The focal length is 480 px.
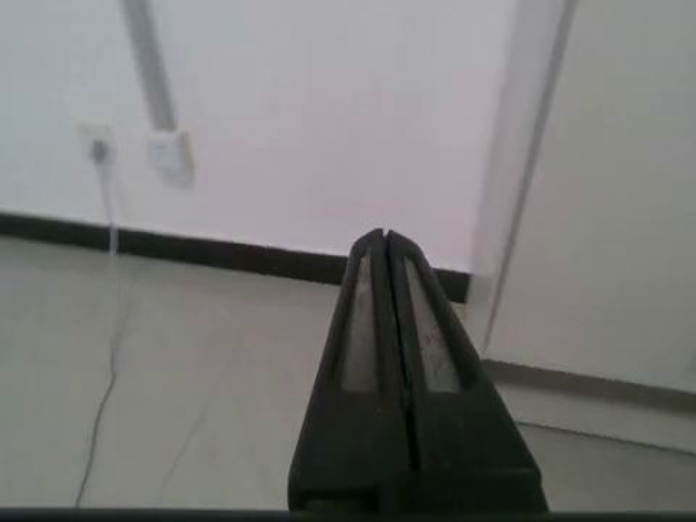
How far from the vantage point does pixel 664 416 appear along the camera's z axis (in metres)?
0.64

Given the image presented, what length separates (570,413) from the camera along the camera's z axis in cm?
63.2

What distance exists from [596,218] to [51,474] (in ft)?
2.29

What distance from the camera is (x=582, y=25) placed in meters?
0.34

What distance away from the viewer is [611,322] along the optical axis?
0.50m

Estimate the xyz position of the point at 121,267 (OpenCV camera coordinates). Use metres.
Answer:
(-0.415, 0.012, 0.858)

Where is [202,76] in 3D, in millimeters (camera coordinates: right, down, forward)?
(-205, -260, 664)

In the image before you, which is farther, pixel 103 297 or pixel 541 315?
pixel 103 297

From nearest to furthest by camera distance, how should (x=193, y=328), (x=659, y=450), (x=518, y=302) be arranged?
(x=518, y=302) < (x=659, y=450) < (x=193, y=328)

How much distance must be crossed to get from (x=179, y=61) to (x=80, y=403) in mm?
504

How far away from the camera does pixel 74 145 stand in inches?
30.43

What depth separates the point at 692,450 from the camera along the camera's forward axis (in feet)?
2.00

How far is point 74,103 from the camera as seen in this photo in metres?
0.73

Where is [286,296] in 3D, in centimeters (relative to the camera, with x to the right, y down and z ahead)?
(-10.5, 6.0, 79.8)

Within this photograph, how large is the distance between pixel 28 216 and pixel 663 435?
110.0 cm

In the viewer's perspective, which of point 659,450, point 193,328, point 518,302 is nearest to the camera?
point 518,302

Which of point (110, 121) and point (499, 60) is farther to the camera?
point (110, 121)

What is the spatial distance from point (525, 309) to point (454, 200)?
233mm

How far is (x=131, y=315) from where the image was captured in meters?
0.78

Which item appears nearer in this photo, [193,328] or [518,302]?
[518,302]

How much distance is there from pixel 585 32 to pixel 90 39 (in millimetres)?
647

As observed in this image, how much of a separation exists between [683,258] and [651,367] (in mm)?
154

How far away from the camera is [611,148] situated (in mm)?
388
